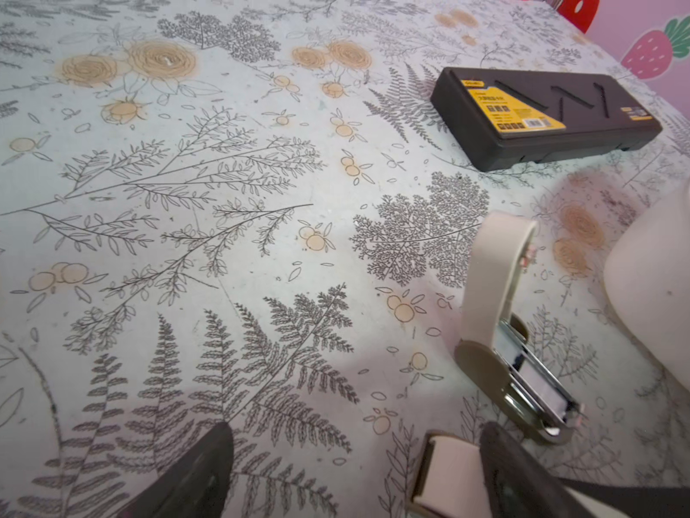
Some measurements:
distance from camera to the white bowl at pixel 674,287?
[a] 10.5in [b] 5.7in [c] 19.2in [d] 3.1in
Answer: [b] 5.7in
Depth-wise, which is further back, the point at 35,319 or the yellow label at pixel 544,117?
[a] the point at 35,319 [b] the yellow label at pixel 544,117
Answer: [b] the yellow label at pixel 544,117
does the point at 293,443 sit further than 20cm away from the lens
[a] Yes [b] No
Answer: [b] No
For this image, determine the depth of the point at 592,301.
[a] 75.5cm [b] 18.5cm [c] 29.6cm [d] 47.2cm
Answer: [b] 18.5cm
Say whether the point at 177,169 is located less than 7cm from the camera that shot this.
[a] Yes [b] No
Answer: [b] No
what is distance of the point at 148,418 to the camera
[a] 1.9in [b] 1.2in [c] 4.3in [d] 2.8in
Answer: [c] 4.3in
